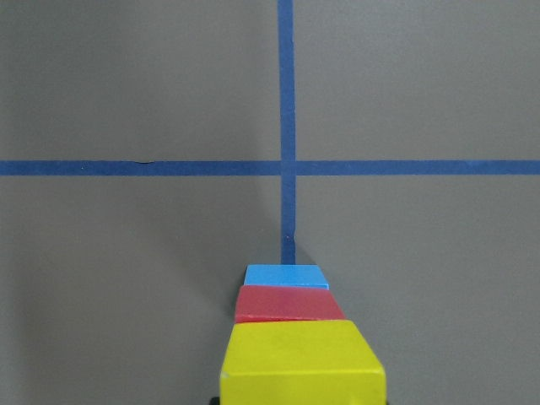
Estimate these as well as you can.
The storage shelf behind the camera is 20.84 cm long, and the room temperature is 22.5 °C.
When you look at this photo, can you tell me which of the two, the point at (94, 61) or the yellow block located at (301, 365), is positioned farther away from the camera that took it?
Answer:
The point at (94, 61) lies farther out.
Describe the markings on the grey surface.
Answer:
Two straight blue lines cross each other at right angles.
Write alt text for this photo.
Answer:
Three colourful blocks are lined up on a grey surface marked with crossing blue lines.
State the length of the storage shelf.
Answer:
20.84 cm
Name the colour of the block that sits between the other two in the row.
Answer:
Red
